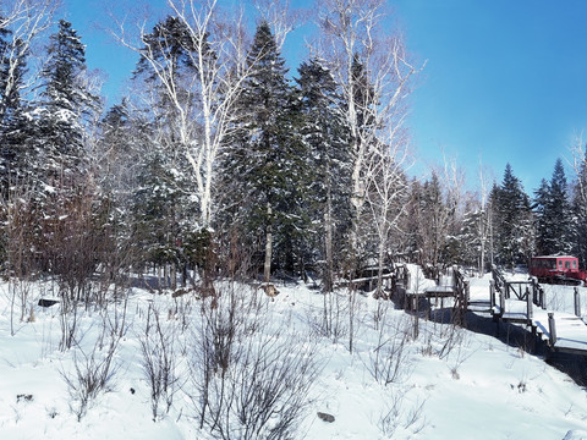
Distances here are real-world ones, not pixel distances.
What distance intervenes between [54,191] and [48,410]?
12828mm

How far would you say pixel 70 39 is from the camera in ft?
82.8

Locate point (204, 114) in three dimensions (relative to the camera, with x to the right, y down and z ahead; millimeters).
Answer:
(-3585, -4324, 16647)

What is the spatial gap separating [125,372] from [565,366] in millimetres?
11640

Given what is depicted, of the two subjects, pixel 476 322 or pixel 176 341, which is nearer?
pixel 176 341

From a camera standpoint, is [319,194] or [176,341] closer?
[176,341]

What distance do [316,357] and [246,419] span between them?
318 centimetres

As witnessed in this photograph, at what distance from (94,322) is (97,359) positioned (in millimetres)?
2546

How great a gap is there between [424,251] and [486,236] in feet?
49.3

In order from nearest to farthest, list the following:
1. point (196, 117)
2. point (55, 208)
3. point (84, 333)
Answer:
point (84, 333), point (55, 208), point (196, 117)

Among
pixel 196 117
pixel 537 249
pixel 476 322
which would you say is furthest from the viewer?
pixel 537 249

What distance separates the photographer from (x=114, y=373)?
4932 millimetres

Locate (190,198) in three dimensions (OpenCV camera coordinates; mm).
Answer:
(-4487, -939, 17897)

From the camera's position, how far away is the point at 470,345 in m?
10.2

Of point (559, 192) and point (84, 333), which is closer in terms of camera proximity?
point (84, 333)

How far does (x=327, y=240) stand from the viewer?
18903mm

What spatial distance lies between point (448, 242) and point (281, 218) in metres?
16.6

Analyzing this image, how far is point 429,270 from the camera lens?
23.0 metres

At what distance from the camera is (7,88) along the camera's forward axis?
842 inches

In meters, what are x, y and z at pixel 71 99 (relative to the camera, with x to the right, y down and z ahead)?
(-13.17, -7.19, 24.83)

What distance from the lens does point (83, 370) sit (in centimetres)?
481

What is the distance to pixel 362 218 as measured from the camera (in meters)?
23.7

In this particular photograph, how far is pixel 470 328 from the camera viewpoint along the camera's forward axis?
15379mm
